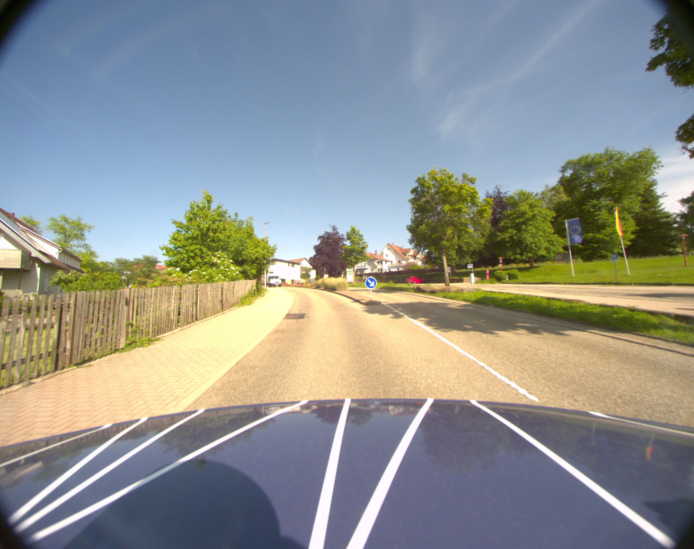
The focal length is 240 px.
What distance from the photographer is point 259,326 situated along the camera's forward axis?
318 inches

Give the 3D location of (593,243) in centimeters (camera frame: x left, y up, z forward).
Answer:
(-4679, 639, 4654)

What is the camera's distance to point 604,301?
1197 centimetres

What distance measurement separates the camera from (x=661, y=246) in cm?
5581

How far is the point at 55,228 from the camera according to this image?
45.2 m

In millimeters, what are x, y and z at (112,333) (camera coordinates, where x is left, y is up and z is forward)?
(4609, -1106, 4760)

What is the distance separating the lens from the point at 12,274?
65.6 ft

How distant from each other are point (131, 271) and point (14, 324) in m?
65.4

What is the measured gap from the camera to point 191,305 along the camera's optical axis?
24.7ft

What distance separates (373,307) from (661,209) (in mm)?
85312

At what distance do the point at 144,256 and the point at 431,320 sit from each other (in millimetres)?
63641

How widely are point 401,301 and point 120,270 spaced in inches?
2437

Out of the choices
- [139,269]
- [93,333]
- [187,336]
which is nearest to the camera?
[93,333]

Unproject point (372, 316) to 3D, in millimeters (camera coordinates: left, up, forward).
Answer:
(-932, -1565, 9626)

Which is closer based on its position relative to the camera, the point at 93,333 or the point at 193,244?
the point at 93,333

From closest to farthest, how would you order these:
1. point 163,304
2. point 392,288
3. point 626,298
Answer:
1. point 163,304
2. point 626,298
3. point 392,288

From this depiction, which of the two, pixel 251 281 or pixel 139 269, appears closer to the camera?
pixel 251 281

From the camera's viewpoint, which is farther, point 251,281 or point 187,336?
point 251,281

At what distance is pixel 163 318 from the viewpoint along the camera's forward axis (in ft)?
20.4

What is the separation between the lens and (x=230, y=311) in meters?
10.8

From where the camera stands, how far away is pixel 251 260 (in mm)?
14588

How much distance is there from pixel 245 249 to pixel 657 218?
291 feet

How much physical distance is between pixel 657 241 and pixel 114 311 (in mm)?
90618
